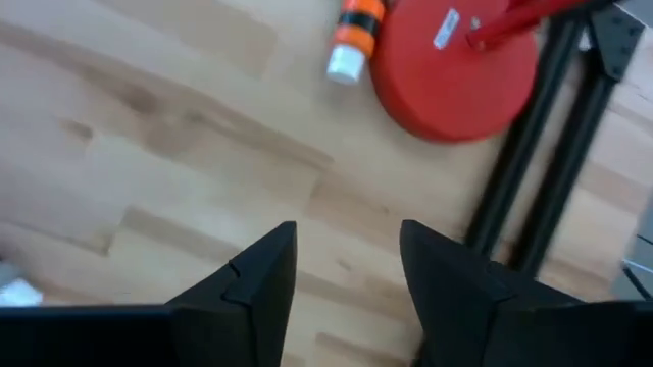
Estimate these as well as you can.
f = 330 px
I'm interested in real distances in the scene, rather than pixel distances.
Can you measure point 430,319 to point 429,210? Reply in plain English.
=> Between point 430,319 and point 429,210, the distance is 22.8 cm.
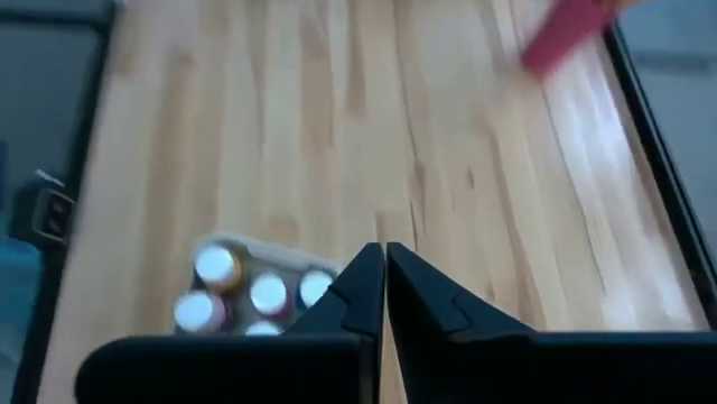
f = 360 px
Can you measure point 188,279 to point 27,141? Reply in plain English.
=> Between point 188,279 and point 27,141, the distance is 23.8 cm.
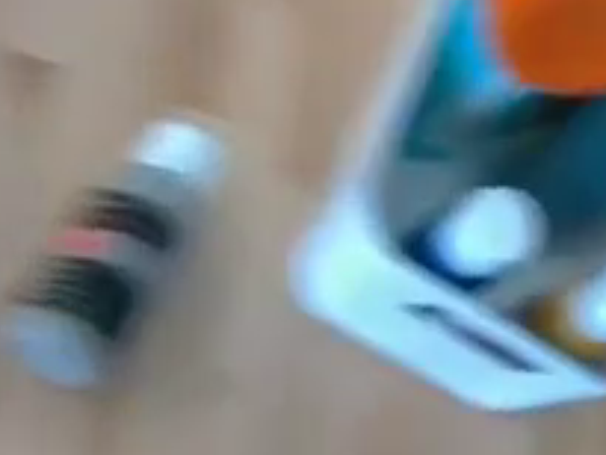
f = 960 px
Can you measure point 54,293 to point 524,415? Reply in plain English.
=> Between point 54,293 and point 524,415, the distance is 20.9 cm.
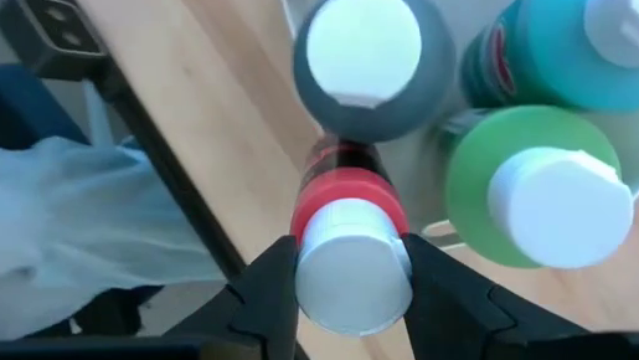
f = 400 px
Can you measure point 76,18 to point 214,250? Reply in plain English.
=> Between point 76,18 and point 214,250, the distance is 18.5 cm.
